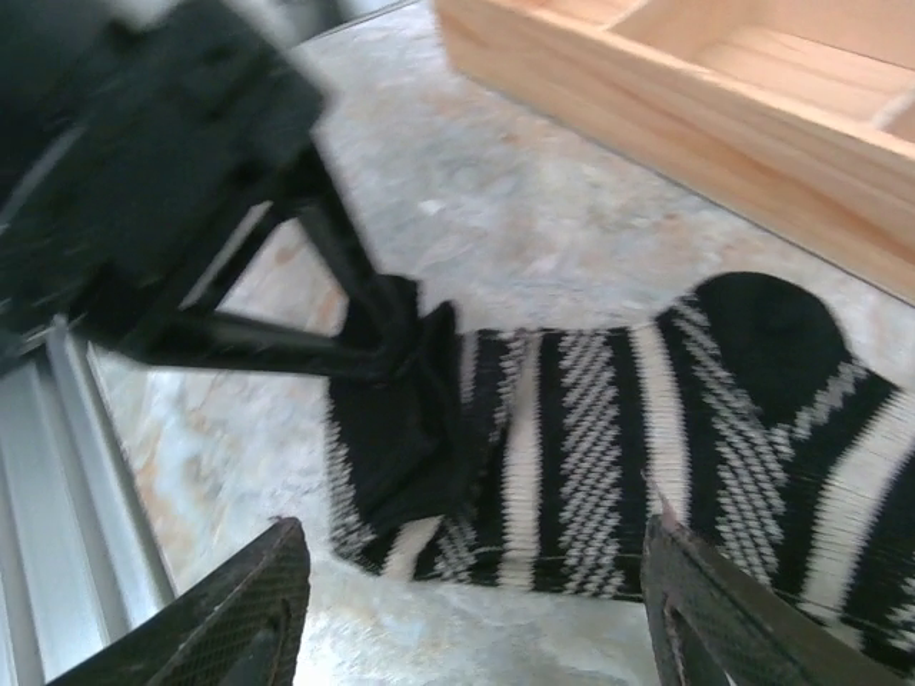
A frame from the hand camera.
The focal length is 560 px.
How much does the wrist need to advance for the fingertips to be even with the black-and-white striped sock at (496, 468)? 6.7 cm
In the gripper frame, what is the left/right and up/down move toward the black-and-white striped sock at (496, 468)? right 0.7 cm / down 3.6 cm
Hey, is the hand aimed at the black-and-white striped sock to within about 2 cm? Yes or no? no
